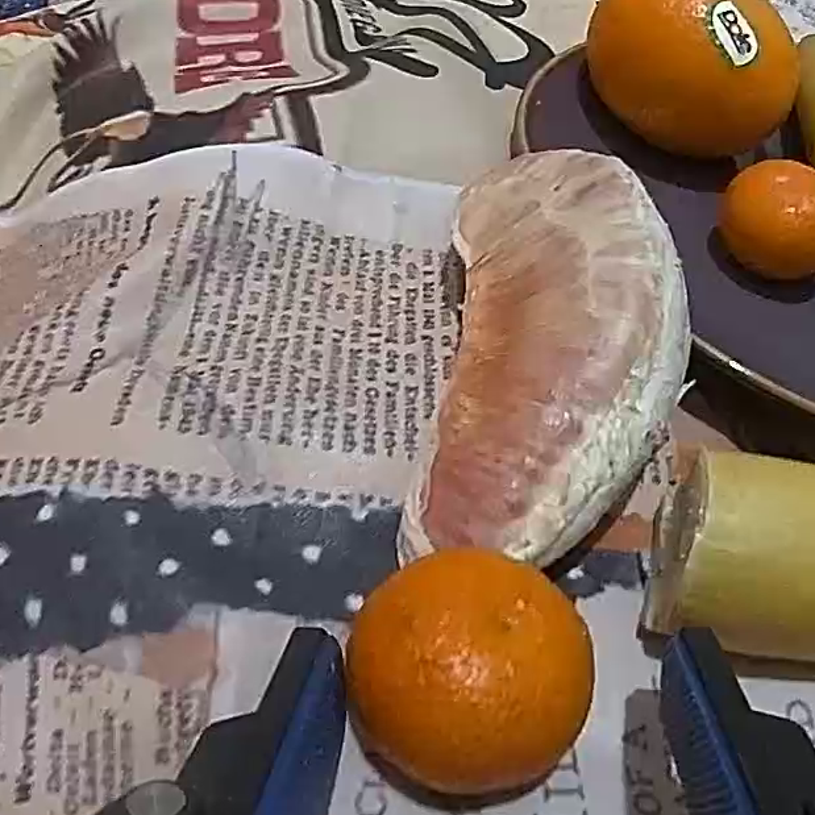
Suppose the peeled pomelo segment and the small mandarin at (782, 216) switched positions. On which side of the peeled pomelo segment would the small mandarin at (782, 216) then be, right or left?
A) right
B) left
B
Cutting the photo along a vertical line between the peeled pomelo segment and the small mandarin at (782, 216), which half, left or right, would the small mandarin at (782, 216) end up in?
A) left
B) right
B
Once the picture is rotated 180 degrees, which would have the larger top-origin y pixel value, the loose mandarin at (469, 673) or the peeled pomelo segment?
A) the loose mandarin
B) the peeled pomelo segment
B
